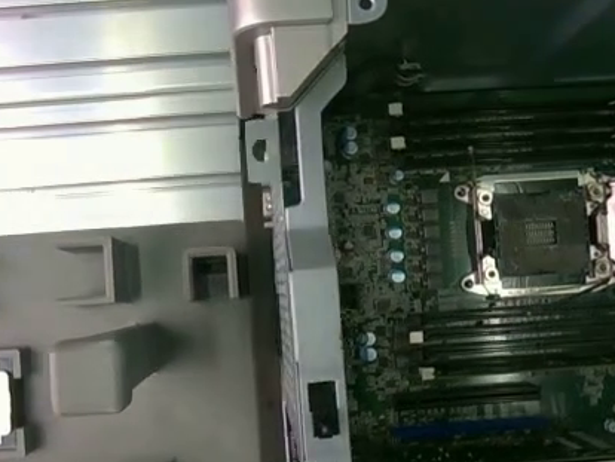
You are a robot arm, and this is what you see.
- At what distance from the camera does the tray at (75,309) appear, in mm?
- Around 354 mm.
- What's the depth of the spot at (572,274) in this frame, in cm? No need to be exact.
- Looks like 37 cm.
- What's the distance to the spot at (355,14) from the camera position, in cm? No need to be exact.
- Approximately 22 cm.
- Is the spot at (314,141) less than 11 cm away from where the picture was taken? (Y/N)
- N
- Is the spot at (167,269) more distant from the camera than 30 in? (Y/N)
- N
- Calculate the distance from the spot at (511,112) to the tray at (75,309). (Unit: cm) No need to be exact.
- Looks like 30 cm.
